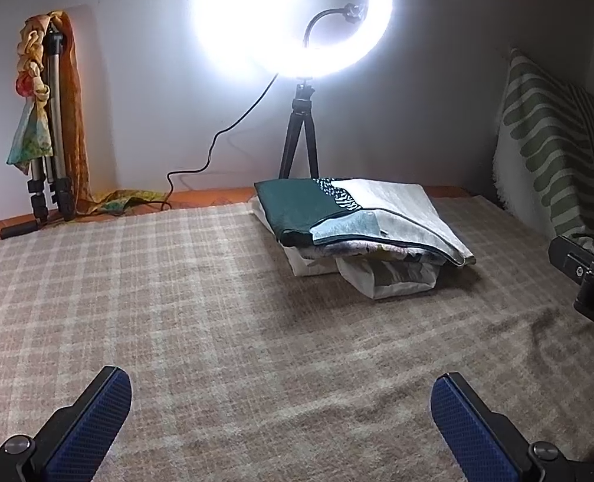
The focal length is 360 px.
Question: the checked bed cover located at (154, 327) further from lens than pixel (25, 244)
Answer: no

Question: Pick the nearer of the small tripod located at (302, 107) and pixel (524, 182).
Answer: The small tripod located at (302, 107).

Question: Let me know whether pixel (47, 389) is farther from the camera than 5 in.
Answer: yes

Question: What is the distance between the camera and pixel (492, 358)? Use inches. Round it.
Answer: Close to 14 in.

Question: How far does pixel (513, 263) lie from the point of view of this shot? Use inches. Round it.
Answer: Pixel (513, 263) sits about 21 in away.

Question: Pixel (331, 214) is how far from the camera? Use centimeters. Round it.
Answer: It's about 47 cm away.

